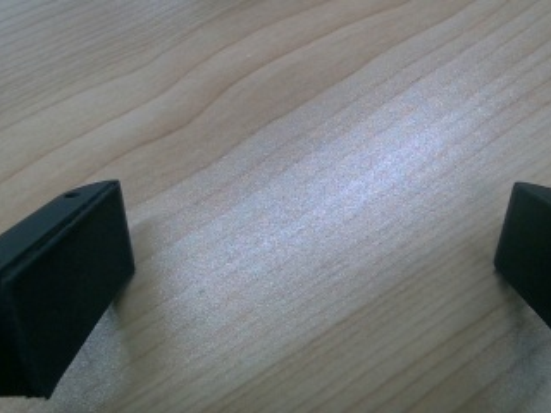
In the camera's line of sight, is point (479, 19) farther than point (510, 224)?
Yes

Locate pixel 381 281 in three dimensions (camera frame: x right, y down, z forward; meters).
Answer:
(0.027, 0.019, 0.093)

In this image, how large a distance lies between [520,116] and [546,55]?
0.094ft

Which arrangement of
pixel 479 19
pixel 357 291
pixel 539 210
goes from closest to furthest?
pixel 539 210 < pixel 357 291 < pixel 479 19

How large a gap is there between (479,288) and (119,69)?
0.123 m

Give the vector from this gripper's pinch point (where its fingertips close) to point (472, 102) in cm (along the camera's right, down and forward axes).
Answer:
(4.6, -3.9, 0.1)

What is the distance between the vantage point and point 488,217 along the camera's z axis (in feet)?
0.323

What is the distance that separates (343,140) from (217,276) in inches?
2.06

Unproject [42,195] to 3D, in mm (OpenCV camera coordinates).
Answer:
(-63, -3, 104)

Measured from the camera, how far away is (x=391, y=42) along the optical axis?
4.83 inches

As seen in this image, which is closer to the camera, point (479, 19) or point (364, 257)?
point (364, 257)

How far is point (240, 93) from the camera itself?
0.378 ft

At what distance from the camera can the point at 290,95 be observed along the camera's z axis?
115 mm

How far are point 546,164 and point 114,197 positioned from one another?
0.380 ft

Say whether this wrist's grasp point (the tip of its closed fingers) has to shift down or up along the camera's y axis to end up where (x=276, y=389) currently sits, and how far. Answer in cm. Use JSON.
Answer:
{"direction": "down", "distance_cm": 3.5}

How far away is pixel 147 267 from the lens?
9.5 centimetres

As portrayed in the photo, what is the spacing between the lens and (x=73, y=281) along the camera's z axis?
0.067 meters

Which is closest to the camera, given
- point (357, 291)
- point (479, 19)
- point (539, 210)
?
point (539, 210)

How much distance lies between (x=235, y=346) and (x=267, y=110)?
0.220ft

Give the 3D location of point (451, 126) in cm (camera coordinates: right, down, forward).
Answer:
(5.3, -2.4, 11.0)

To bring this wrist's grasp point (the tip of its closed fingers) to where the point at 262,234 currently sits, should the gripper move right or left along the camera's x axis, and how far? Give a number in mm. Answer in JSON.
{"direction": "left", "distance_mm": 19}

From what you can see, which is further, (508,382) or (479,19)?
(479,19)

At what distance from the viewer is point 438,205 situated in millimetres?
100

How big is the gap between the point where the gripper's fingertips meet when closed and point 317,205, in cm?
1.4

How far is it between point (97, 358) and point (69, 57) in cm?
9.3

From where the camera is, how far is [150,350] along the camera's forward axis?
0.088m

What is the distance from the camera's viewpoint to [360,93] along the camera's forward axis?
0.115 metres
